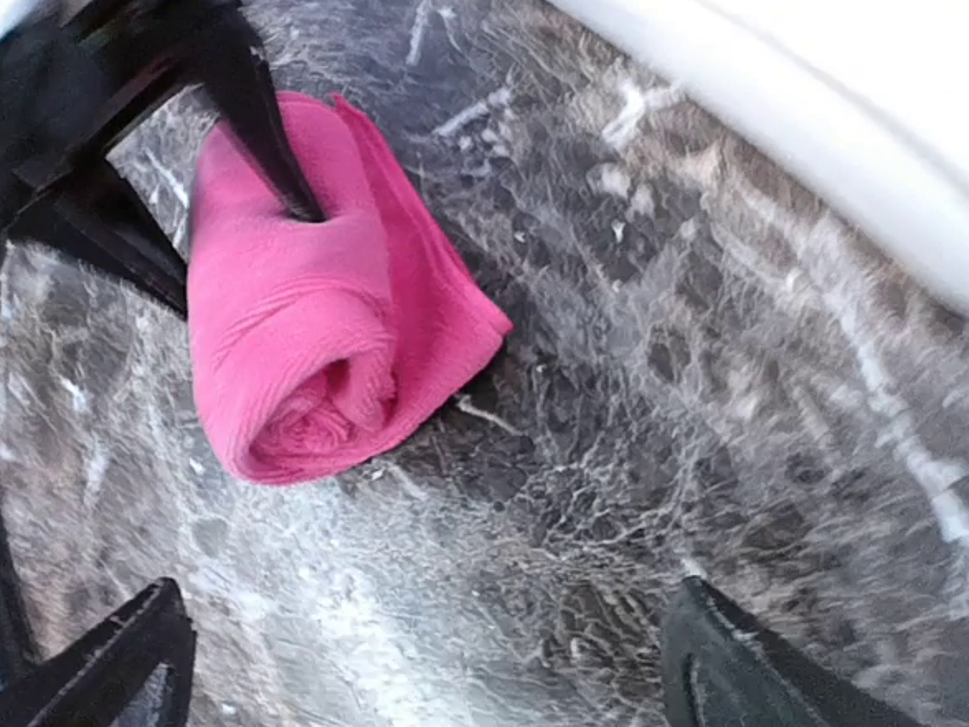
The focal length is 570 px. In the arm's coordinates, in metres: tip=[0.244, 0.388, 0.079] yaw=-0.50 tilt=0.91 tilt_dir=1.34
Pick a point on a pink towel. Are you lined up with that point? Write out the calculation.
Pink towel: pixel (339, 329)
Where the gripper would land if lowered vertically: (507, 597)
Error right in the picture ≈ -0.027 m
Error up in the picture ≈ 0.065 m
Picture right, in the arm's axes = (cos(yaw), sin(yaw)) = (cos(-0.50), sin(-0.50)) = (0.878, -0.479)
Picture up, in the arm's axes = (-sin(yaw), cos(yaw)) = (0.479, 0.878)
Move = error right × picture right + error up × picture up = -0.027 × (0.878, -0.479) + 0.065 × (0.479, 0.878) = (0.007, 0.070) m
New position = tip + move = (0.244, 0.388) + (0.007, 0.070) = (0.251, 0.458) m
Length of the move = √(0.007² + 0.070²) = 0.070 m
Lined up (within 0.02 m)? 0.070 ≥ 0.02, so no
